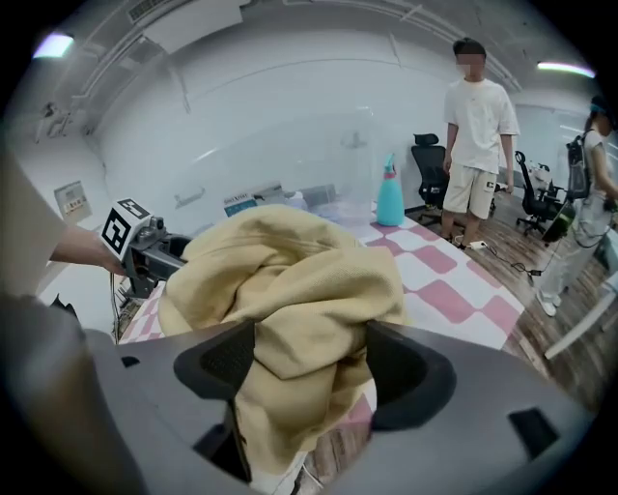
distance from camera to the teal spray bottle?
About 14.2 in

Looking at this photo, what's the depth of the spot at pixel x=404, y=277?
About 9.5 in

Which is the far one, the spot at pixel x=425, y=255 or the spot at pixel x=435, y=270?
The spot at pixel x=425, y=255

